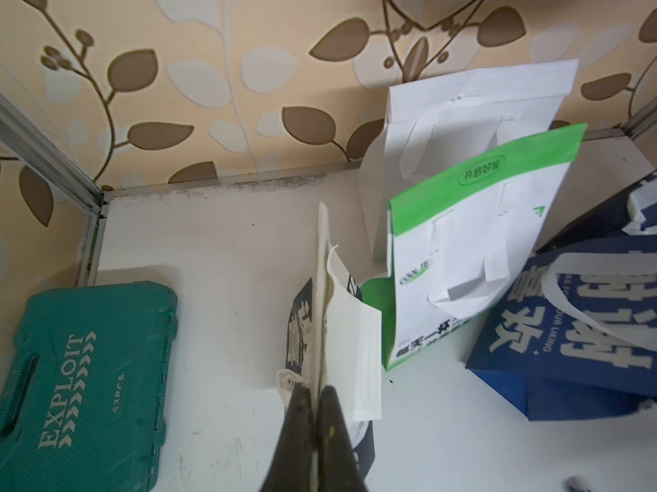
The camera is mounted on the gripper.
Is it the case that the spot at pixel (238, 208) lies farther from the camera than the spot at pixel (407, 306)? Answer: yep
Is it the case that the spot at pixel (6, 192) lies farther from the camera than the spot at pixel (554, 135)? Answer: yep
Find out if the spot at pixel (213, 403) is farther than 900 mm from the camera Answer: nope
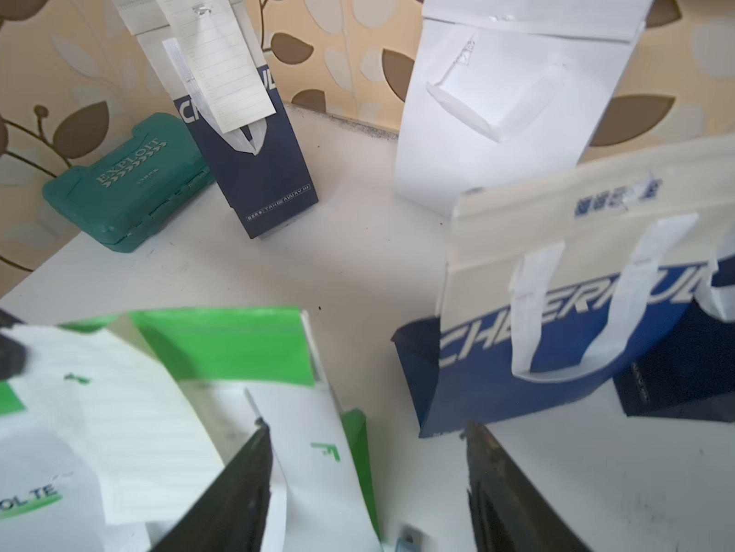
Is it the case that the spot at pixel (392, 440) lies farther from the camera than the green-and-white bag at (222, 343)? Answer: yep
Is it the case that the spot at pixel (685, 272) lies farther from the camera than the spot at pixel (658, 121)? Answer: nope
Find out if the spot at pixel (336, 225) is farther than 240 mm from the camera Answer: yep
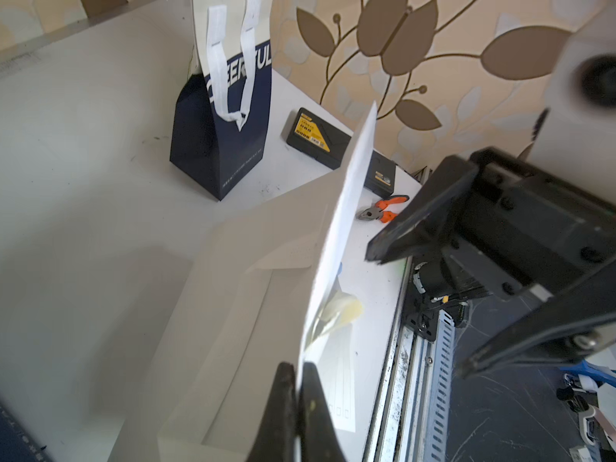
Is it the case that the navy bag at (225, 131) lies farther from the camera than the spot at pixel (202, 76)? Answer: yep
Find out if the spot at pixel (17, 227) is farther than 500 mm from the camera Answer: nope
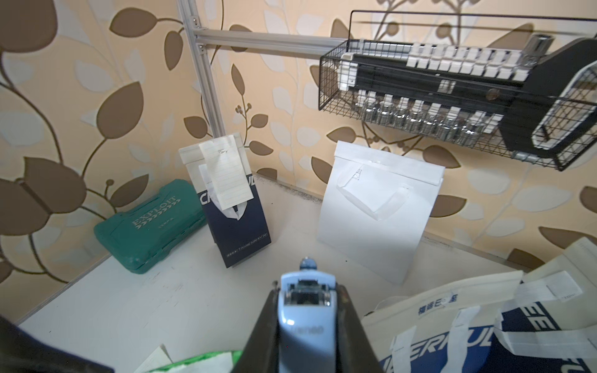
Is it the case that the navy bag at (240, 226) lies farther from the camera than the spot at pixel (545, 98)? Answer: yep
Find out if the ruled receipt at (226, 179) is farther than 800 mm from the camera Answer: nope
